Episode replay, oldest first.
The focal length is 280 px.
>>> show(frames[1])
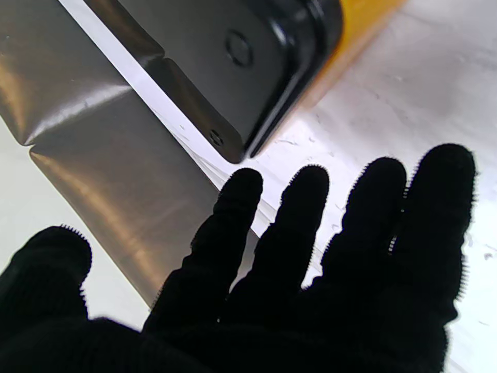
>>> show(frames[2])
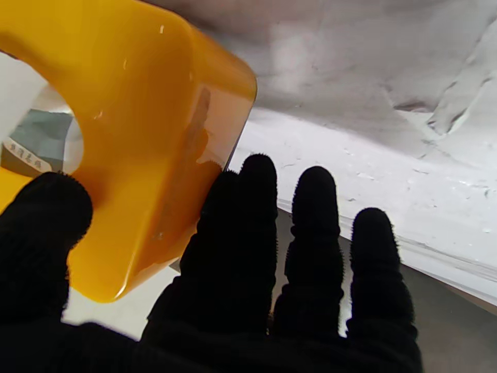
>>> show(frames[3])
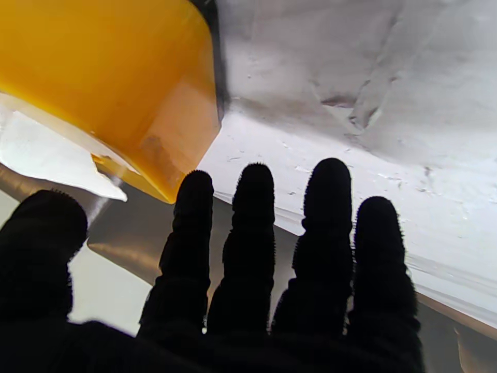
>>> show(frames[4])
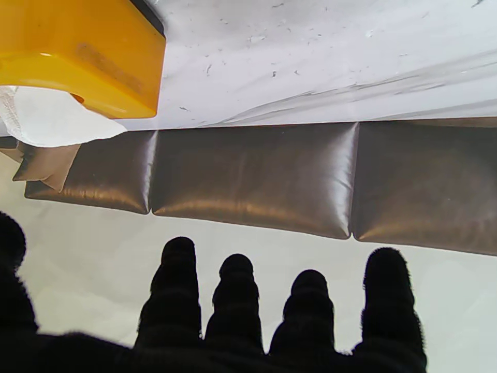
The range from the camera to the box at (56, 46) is 0.12 m.
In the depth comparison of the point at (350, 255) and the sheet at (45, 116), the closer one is the sheet at (45, 116).
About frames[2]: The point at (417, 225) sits 0.27 m from the camera.
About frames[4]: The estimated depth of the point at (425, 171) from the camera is 0.45 m.
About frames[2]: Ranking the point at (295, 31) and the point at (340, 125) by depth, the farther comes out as the point at (340, 125).
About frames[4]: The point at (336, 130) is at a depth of 0.49 m.
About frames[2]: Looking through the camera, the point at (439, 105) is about 0.12 m away.
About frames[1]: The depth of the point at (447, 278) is 0.07 m.
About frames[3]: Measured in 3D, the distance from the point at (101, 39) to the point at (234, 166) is 0.22 m.
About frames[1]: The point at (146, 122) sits 0.45 m from the camera.
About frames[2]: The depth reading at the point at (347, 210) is 0.32 m.
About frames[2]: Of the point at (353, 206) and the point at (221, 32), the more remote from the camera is the point at (353, 206).
